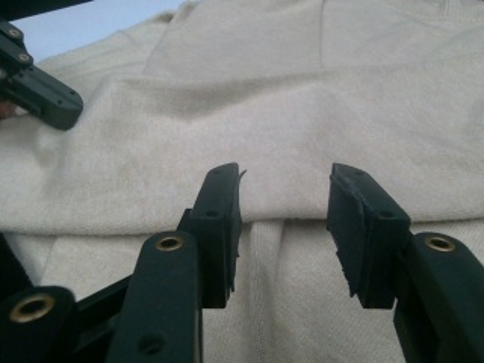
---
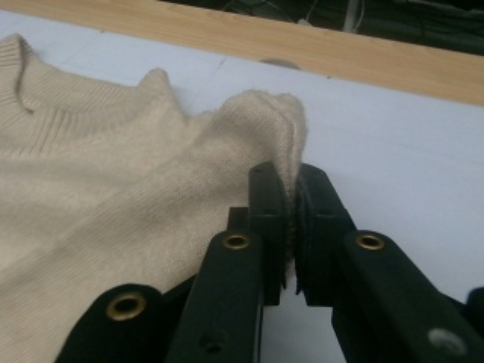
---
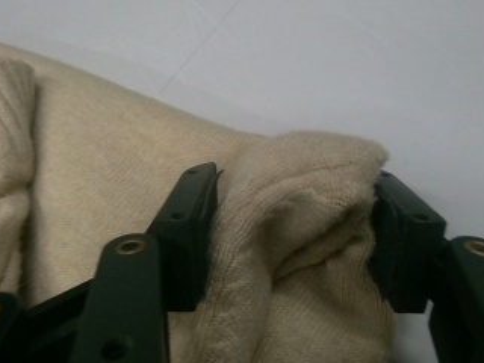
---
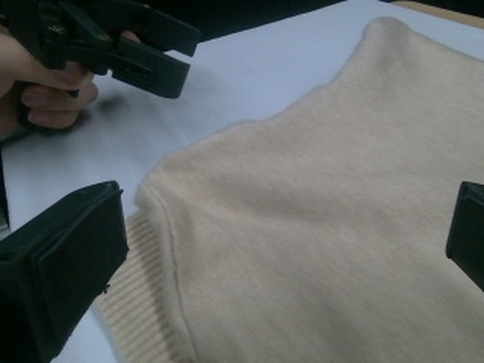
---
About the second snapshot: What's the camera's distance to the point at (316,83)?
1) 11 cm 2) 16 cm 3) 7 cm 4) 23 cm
4)
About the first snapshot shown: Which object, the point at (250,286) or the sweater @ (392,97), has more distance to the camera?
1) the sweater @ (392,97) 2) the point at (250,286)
1)
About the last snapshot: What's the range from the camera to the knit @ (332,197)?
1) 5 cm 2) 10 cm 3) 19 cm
3)
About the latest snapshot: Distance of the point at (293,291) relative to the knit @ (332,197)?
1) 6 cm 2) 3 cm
1)
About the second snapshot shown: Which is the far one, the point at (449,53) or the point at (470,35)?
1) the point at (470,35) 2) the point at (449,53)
1)
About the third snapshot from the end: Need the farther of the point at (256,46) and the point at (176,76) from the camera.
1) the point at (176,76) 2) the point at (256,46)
2)
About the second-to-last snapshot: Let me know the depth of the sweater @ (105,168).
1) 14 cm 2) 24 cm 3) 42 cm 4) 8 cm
1)
